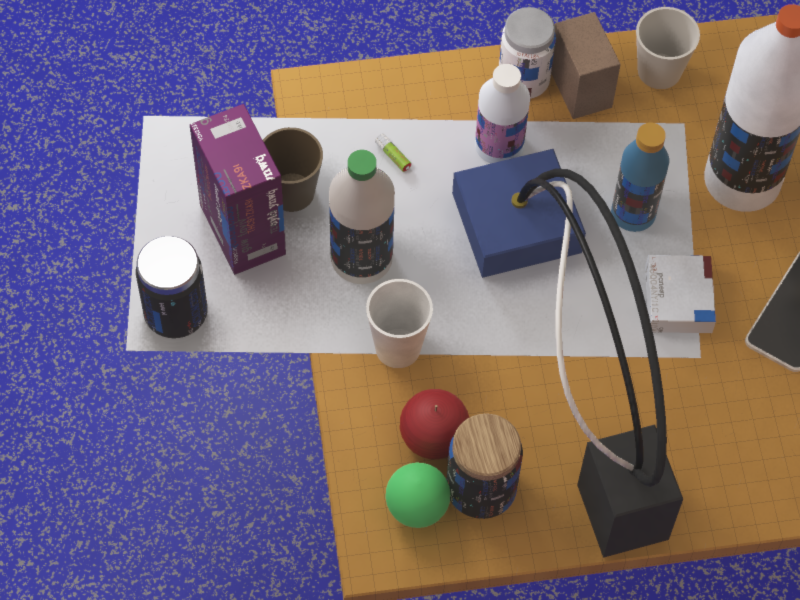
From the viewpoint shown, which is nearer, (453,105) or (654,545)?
(654,545)

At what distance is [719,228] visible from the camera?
2.337 m

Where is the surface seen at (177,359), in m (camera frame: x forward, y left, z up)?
(3.036, 0.324, -0.087)

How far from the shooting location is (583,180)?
7.016 feet

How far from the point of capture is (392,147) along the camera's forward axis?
7.751ft

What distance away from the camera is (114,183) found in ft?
10.414

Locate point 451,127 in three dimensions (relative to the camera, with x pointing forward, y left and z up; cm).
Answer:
(239.3, -5.9, 19.8)

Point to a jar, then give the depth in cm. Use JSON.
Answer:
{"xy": [529, 47], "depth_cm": 232.1}

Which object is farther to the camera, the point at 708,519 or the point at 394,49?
the point at 394,49

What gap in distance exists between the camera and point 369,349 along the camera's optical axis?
88.88 inches

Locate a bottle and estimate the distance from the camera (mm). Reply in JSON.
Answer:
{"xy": [361, 220], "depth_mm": 2173}

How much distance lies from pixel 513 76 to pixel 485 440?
0.422 metres

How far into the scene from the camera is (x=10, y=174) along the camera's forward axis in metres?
3.179

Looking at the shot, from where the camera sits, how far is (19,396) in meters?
3.003

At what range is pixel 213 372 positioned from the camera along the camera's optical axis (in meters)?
3.027

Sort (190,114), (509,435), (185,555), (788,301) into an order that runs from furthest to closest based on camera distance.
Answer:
(190,114) → (185,555) → (788,301) → (509,435)

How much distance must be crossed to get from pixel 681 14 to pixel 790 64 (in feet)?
0.937

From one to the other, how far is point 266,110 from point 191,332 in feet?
3.417

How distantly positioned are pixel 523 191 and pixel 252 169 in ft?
0.977
